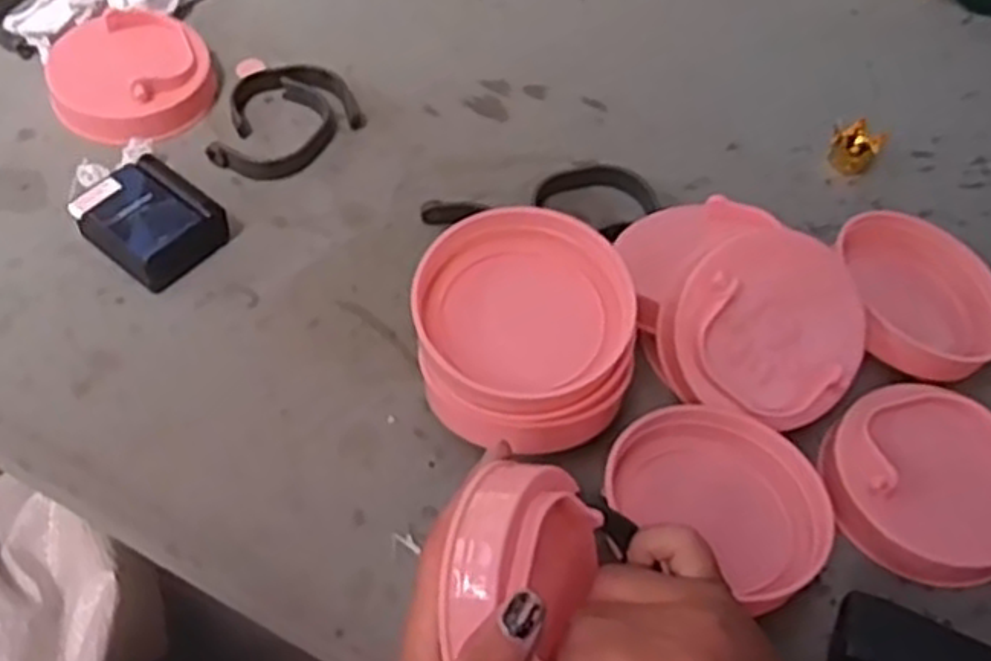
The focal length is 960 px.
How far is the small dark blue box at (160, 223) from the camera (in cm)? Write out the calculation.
Opposite edges: (99, 181), (201, 263)
True size ≈ 7.0 cm
Size in the image = √((201 − 99)² + (263 − 181)²) = 131 px
Depth = focal length × true size ÷ size in the image = 960 × 7.0 ÷ 131 = 51.3 cm
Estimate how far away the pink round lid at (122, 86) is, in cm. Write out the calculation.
Opposite edges: (44, 77), (219, 78)
True size ≈ 10.5 cm
Size in the image = √((219 − 44)² + (78 − 77)²) = 175 px
Depth = focal length × true size ÷ size in the image = 960 × 10.5 ÷ 175 = 57.6 cm
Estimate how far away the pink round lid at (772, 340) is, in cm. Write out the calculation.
Opposite edges: (656, 340), (865, 340)
True size ≈ 9.9 cm
Size in the image = 865 − 656 = 209 px
Depth = focal length × true size ÷ size in the image = 960 × 9.9 ÷ 209 = 45.5 cm
